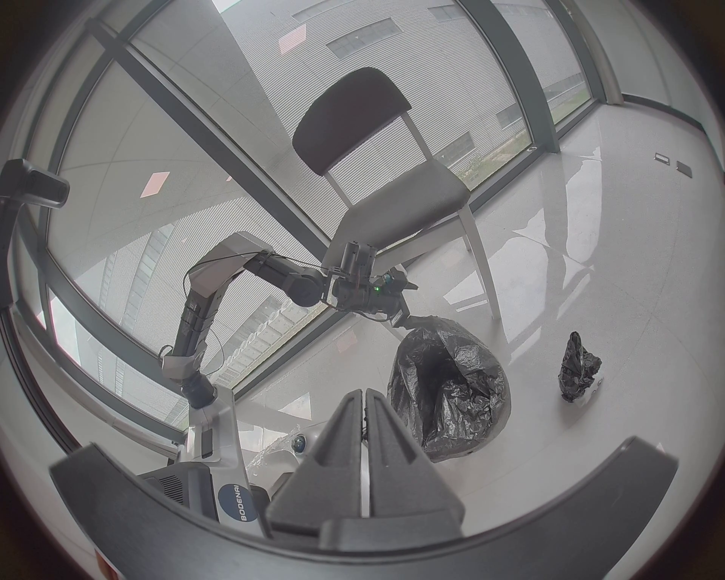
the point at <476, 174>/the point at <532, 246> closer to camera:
the point at <532, 246>
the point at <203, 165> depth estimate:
57.6 centimetres
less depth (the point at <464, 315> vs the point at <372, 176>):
the point at <464, 315>
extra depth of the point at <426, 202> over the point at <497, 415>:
10.5 centimetres
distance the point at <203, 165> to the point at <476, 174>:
130.2 centimetres
